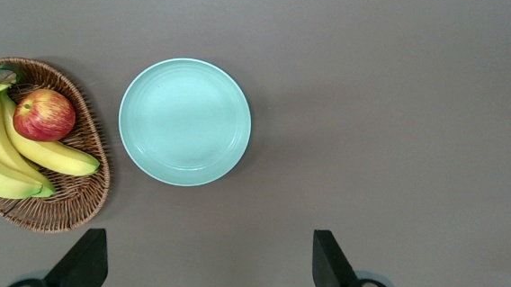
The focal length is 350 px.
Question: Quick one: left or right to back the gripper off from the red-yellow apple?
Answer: right

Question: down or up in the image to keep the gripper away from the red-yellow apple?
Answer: down

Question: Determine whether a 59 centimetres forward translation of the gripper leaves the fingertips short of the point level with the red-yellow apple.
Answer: no

